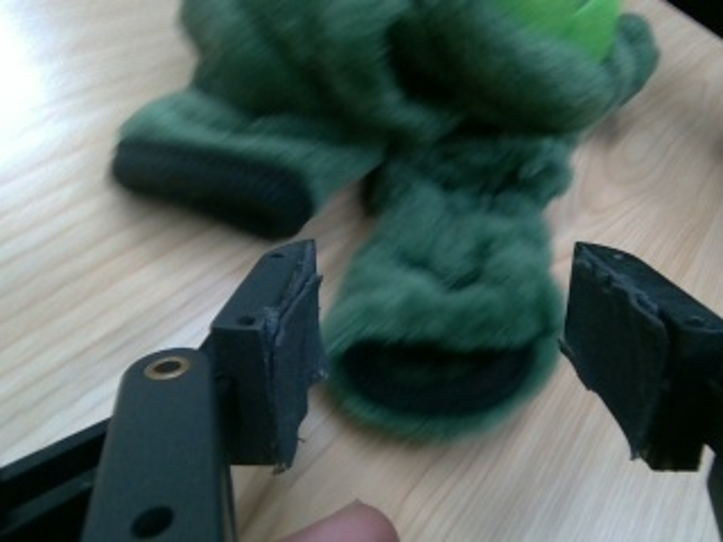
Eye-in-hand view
(1) Depth ordering question: the spot at pixel (656, 357) in front of the spot at pixel (89, 59) relative to the camera?
Solution: Yes
(2) Okay, the spot at pixel (123, 306) versus the spot at pixel (21, 55): which one's closer to the camera? Tell me briefly.
Solution: Closer: the spot at pixel (123, 306)
(3) Can you measure the spot at pixel (123, 306) to the spot at pixel (267, 385)? Tell me briefly.
Solution: About 67 mm, straight-line.
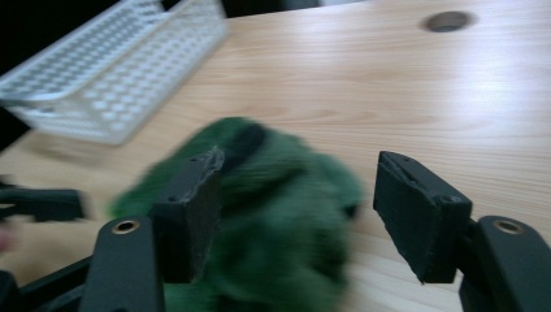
(4) Depth ordering question: the spot at pixel (437, 92) in front of the spot at pixel (235, 186) relative to the camera?
Solution: No
(5) Okay, the spot at pixel (476, 250) versus the spot at pixel (30, 173): which one's closer to the camera? Tell me briefly.
Solution: Closer: the spot at pixel (476, 250)
(6) Can you measure the spot at pixel (476, 250) to the spot at pixel (464, 165)? Tell me briefly.
Solution: About 151 mm, straight-line.
